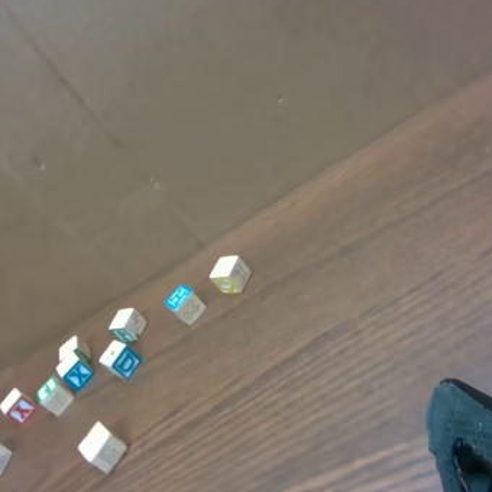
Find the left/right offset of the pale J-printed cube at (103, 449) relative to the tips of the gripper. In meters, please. 0.096 meters to the left.
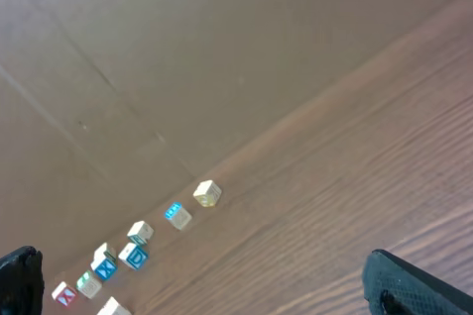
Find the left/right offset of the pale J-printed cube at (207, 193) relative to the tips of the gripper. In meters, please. 0.007 meters to the left.
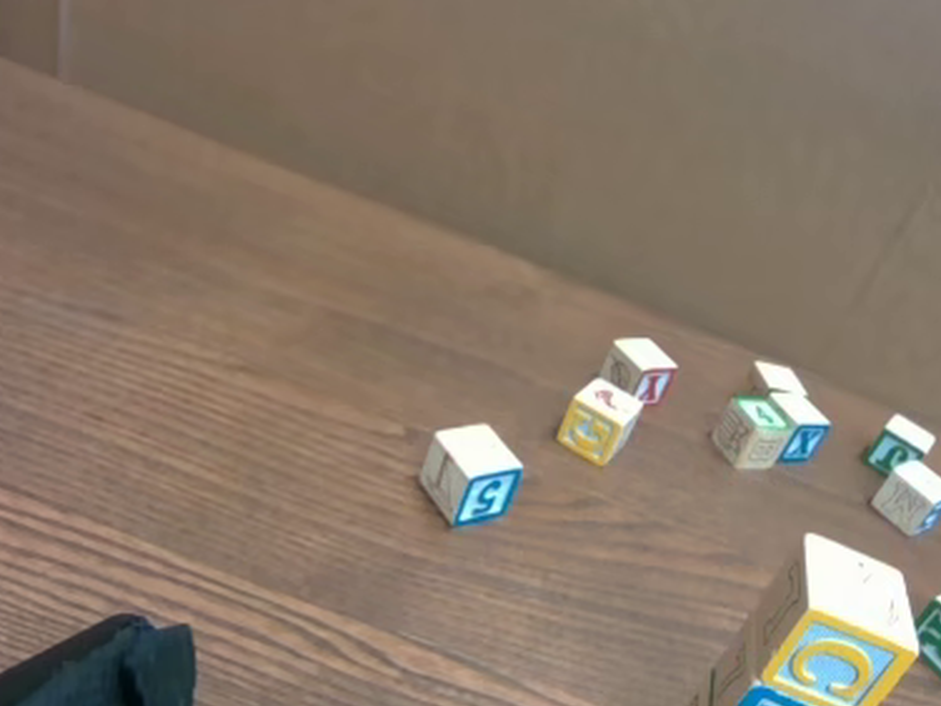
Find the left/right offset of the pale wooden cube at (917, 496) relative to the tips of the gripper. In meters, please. 0.204 meters to the right.
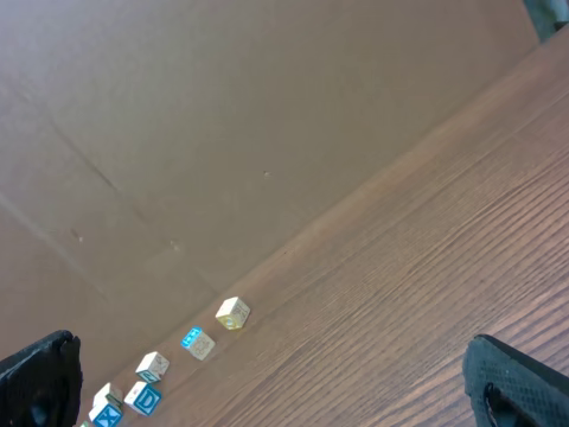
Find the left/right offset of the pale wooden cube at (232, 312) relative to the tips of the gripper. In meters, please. 0.067 meters to the left.
